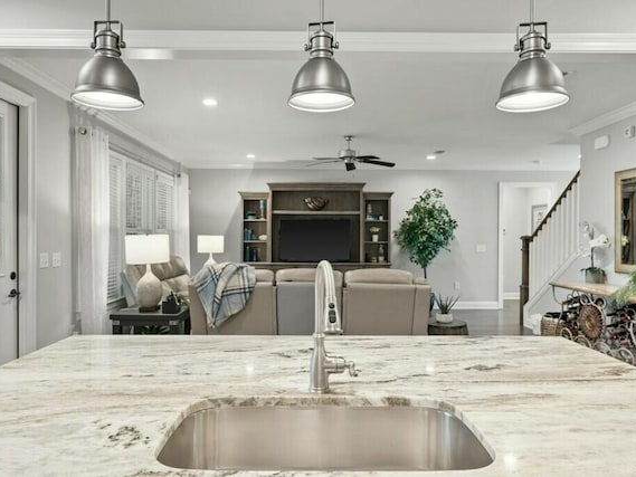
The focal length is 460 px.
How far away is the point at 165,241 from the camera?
446 cm

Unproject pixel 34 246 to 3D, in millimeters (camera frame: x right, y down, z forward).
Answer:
(-2139, 59, 3495)

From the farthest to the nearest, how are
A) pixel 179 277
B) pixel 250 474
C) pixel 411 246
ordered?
pixel 411 246 → pixel 179 277 → pixel 250 474

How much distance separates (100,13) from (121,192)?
9.96 feet

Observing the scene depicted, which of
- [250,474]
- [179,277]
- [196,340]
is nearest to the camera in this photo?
[250,474]

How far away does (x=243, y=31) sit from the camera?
2609 mm

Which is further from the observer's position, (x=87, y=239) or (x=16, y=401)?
(x=87, y=239)

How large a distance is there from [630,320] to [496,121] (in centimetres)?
231

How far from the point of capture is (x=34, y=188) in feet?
11.5

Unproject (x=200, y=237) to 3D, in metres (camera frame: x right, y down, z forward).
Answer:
(-1.83, -0.02, 7.25)

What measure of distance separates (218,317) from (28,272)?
1.45 metres

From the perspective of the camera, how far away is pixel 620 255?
4.52 m

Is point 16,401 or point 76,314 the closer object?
point 16,401

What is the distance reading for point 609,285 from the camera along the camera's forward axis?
460cm

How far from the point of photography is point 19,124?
3439 millimetres

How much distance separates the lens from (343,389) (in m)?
1.22

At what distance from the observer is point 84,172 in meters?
4.14

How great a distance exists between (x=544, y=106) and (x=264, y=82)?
2.52m

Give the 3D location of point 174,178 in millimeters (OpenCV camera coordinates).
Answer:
(-2261, -954, 7333)

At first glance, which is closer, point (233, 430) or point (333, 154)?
point (233, 430)

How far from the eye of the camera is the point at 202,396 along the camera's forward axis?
117cm

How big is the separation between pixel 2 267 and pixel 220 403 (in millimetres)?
2929

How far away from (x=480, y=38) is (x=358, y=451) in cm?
234
